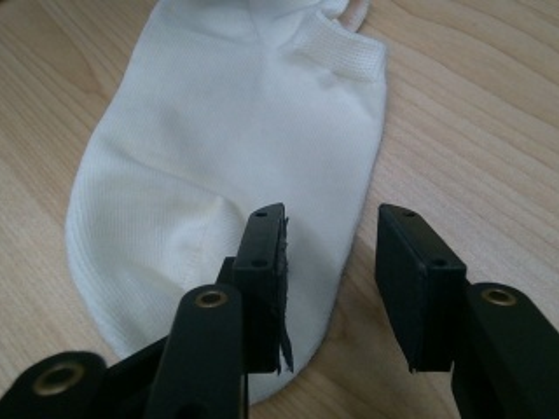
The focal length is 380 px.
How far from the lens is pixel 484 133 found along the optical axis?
4.89 inches

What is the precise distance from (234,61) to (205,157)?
0.041 m

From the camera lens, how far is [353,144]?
0.126 metres

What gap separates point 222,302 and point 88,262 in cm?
6.8

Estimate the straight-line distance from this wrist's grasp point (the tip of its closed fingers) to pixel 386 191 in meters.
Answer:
0.024

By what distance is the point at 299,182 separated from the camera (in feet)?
0.400

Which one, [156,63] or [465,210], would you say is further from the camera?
[156,63]

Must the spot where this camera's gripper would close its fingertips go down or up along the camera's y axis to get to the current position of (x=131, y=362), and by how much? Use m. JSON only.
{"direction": "down", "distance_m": 0.018}

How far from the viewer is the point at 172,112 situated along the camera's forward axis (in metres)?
0.134

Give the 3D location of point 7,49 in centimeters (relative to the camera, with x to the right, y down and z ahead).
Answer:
(-10.5, -6.2, 15.1)

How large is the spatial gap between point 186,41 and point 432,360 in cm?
13.7

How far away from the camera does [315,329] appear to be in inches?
4.11

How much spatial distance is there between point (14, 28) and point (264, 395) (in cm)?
16.7

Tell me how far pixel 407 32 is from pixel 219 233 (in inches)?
4.25

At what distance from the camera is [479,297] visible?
0.064 meters

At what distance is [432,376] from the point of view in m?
0.098

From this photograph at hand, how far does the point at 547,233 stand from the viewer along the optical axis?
110 millimetres

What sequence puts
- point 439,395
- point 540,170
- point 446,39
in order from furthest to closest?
point 446,39
point 540,170
point 439,395

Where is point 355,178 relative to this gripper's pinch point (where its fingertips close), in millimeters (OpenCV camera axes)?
(10, -16, 9)

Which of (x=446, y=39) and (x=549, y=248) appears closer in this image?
(x=549, y=248)

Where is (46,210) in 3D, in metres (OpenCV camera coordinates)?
(-0.074, 0.000, 0.124)

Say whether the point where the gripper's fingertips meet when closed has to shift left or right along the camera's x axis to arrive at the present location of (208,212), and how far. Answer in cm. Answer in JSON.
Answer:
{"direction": "left", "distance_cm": 3.5}

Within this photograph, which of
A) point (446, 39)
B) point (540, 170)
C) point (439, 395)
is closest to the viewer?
point (439, 395)

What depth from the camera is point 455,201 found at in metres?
0.116

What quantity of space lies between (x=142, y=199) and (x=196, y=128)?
1.21 inches

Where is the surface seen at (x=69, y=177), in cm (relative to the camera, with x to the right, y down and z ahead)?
(-6.9, -1.1, 12.8)
